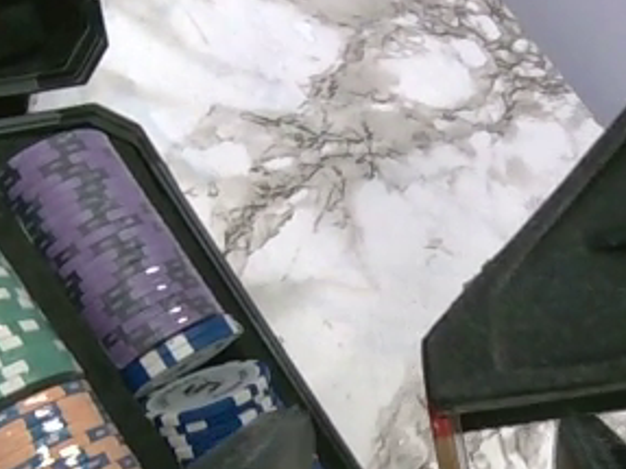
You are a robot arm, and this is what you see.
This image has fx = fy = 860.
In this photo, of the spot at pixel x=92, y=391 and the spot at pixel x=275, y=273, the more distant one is the spot at pixel x=275, y=273.
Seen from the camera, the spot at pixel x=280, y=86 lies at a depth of 17.5 inches.
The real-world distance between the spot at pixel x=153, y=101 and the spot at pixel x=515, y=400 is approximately 11.3 inches.
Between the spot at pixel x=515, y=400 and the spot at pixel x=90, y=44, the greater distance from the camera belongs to the spot at pixel x=90, y=44.
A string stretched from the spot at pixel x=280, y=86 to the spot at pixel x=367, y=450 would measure 7.5 inches.
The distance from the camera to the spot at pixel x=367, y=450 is 13.9 inches.
